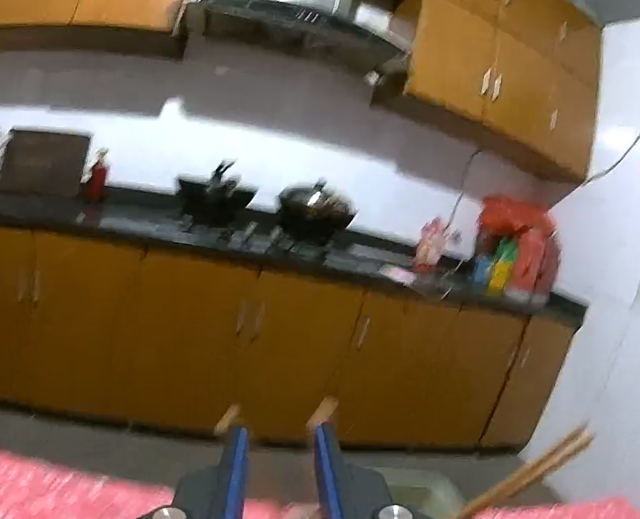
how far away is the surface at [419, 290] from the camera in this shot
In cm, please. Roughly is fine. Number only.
152
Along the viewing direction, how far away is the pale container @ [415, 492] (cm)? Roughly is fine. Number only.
31
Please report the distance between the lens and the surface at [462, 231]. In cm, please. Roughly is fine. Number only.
218
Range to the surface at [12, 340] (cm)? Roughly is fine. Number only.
118
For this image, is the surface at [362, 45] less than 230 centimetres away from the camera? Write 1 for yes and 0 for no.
1
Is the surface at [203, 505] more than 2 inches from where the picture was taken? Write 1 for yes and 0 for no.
1
